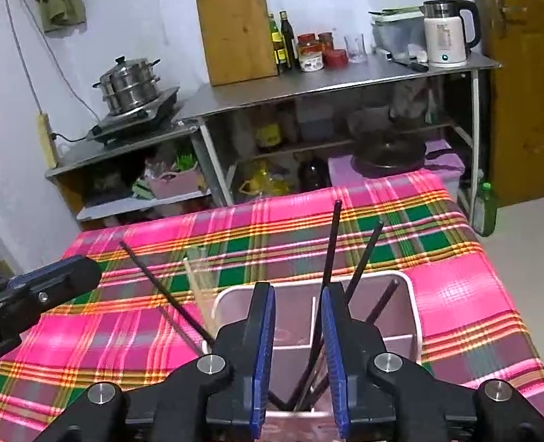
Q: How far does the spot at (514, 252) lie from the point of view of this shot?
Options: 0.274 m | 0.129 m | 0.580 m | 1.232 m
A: 1.232 m
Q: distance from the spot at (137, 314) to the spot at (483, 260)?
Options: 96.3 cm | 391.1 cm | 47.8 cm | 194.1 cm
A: 47.8 cm
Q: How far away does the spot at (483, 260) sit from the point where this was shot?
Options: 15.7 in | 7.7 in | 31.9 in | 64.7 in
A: 15.7 in
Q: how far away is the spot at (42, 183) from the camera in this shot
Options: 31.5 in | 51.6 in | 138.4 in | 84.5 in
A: 51.6 in
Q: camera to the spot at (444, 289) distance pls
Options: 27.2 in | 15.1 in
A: 15.1 in
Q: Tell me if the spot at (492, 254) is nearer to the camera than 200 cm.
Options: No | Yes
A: Yes
